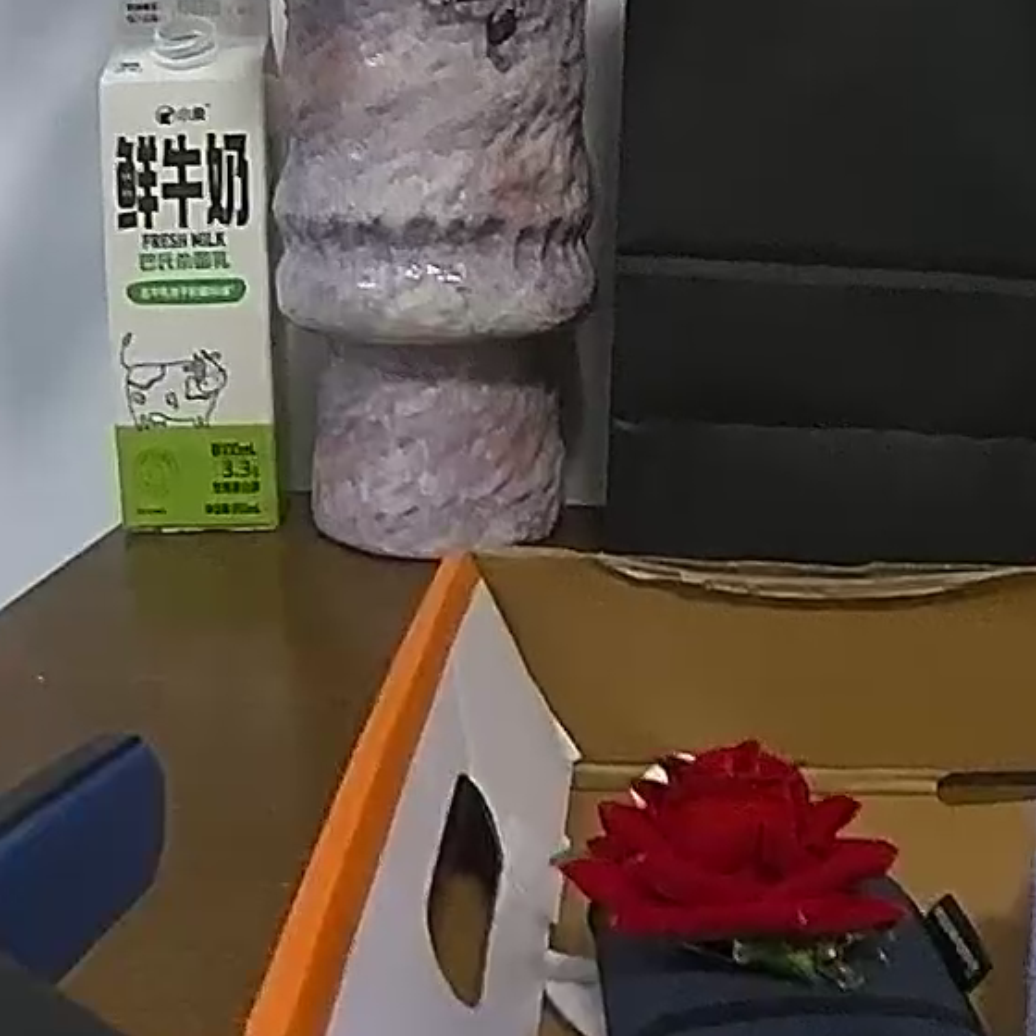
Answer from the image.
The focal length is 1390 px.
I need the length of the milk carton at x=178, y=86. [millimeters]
It measures roughly 232 millimeters.
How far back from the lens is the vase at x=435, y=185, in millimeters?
Maybe 519 millimeters.
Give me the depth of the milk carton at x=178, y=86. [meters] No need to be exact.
I'd estimate 0.56 meters.
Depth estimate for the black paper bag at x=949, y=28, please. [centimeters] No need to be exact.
About 50 centimeters.
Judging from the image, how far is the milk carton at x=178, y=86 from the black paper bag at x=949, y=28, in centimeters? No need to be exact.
Around 32 centimeters.
